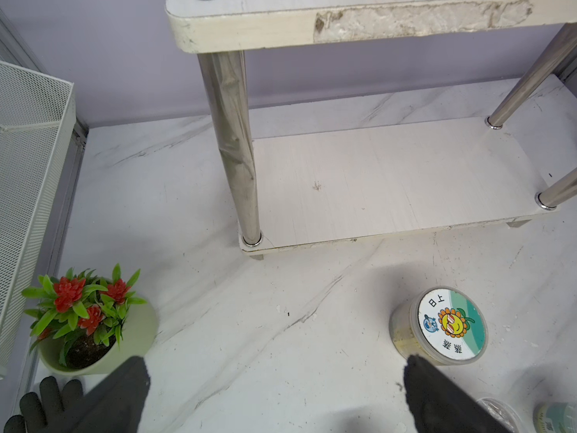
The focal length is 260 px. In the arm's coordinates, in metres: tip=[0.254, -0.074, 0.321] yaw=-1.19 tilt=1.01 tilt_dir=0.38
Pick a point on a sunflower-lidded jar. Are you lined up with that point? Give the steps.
Sunflower-lidded jar: at (437, 326)
Spot straight below the gripper: (278, 385)
Error right in the picture ≈ 0.186 m
Error up in the picture ≈ 0.054 m
Picture right, in the arm's axes = (cos(yaw), sin(yaw)) = (cos(-1.19), sin(-1.19)) = (0.372, -0.928)
Picture up, in the arm's axes = (-sin(yaw), cos(yaw)) = (0.928, 0.372)
Move = error right · picture right + error up · picture up = 0.186 · (0.372, -0.928) + 0.054 · (0.928, 0.372) = (0.119, -0.153) m
New position = tip + move = (0.254, -0.074) + (0.119, -0.153) = (0.373, -0.227) m
Distance to move = √(0.119² + (-0.153)²) = 0.194 m
Lined up (within 0.02 m)? 0.194 ≥ 0.02, so no
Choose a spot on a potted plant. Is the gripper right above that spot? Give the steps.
Potted plant: at (89, 329)
Spot straight below the gripper: (278, 385)
Error right in the picture ≈ -0.201 m
Error up in the picture ≈ 0.047 m
Picture right, in the arm's axes = (cos(yaw), sin(yaw)) = (cos(-1.19), sin(-1.19)) = (0.372, -0.928)
Picture up, in the arm's axes = (-sin(yaw), cos(yaw)) = (0.928, 0.372)
Move = error right · picture right + error up · picture up = -0.201 · (0.372, -0.928) + 0.047 · (0.928, 0.372) = (-0.031, 0.204) m
New position = tip + move = (0.254, -0.074) + (-0.031, 0.204) = (0.223, 0.130) m
Distance to move = √((-0.031)² + 0.204²) = 0.206 m
Lined up (within 0.02 m)? 0.206 ≥ 0.02, so no
